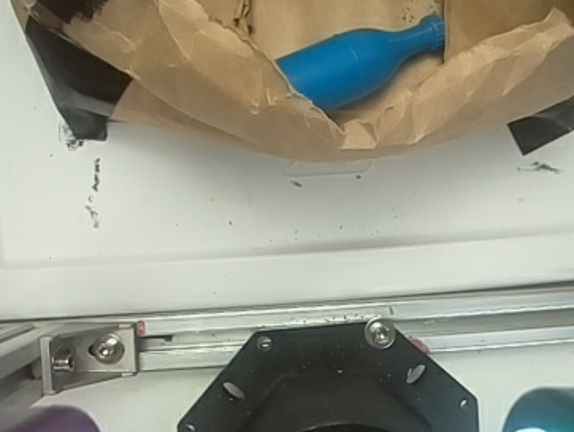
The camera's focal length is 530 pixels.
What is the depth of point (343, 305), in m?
0.279
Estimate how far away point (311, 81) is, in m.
0.252
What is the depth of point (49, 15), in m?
0.168
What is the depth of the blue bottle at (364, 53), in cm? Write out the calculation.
Physical span: about 3.0 cm
Opposite edges: (355, 30), (379, 87)
Apparent span = sqrt((379 - 355)^2 + (87 - 30)^2) = 62 px
Depth = focal length * physical span / apparent span = 530 * 3.0 / 62 = 25.6 cm
